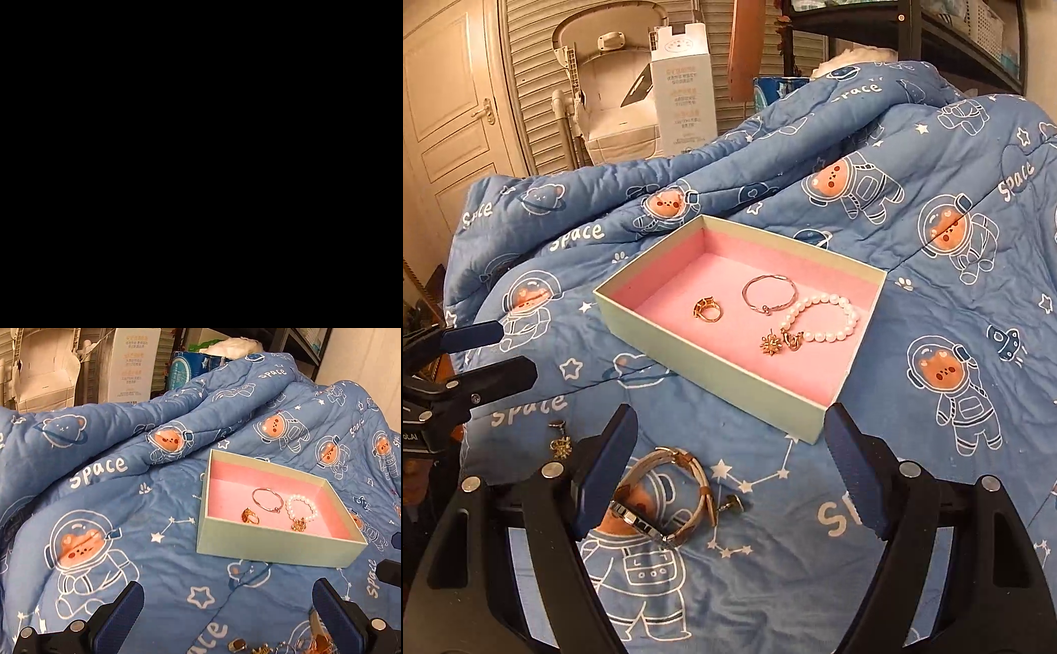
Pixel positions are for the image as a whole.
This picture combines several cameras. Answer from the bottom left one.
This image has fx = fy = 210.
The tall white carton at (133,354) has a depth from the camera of 42.3 centimetres.
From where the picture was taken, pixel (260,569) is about 19.8 centimetres away.
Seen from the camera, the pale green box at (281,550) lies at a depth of 19.5 centimetres.
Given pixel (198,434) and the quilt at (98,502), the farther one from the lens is pixel (198,434).
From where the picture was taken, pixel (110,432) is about 24.4 centimetres away.
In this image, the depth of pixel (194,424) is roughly 32.6 centimetres.
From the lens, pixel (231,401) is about 35.0 centimetres away.
